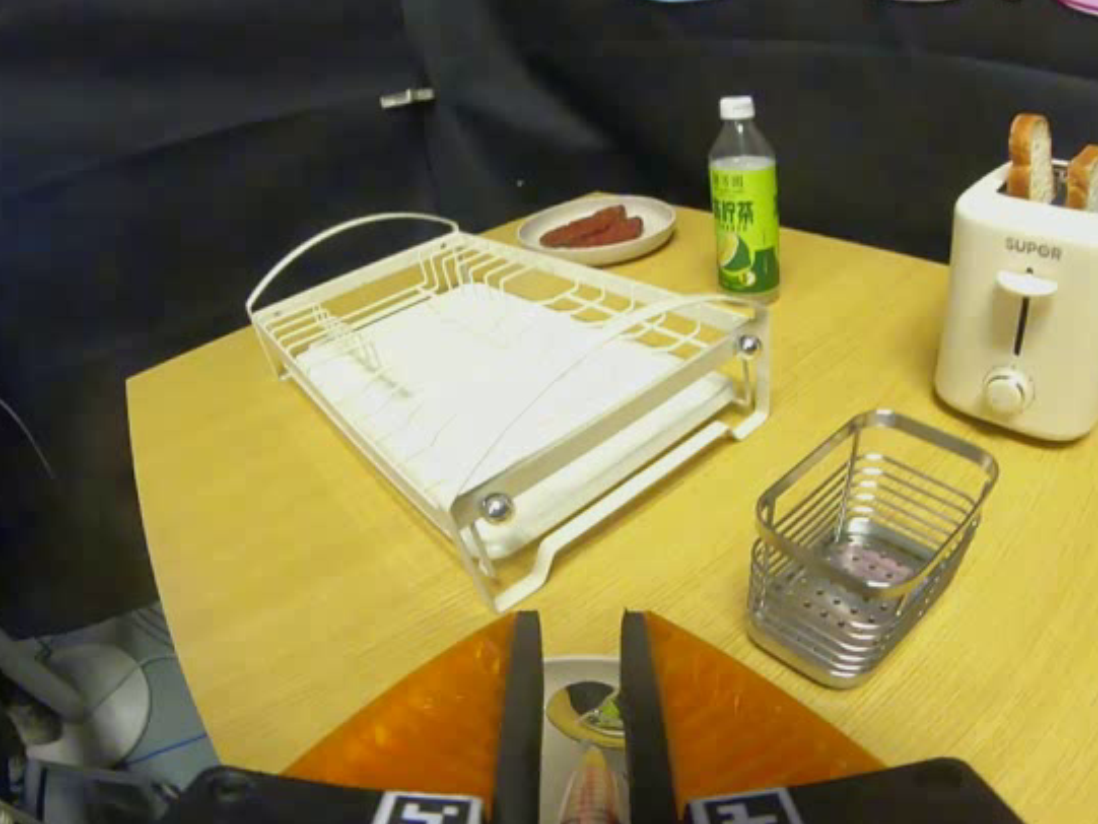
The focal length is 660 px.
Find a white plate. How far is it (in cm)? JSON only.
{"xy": [646, 208], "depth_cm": 84.0}
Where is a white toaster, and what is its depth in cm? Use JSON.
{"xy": [1044, 258], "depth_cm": 30.6}
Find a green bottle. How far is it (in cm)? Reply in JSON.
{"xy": [737, 163], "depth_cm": 52.7}
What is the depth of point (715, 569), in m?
0.340
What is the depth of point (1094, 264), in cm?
28.6
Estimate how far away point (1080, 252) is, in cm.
28.9
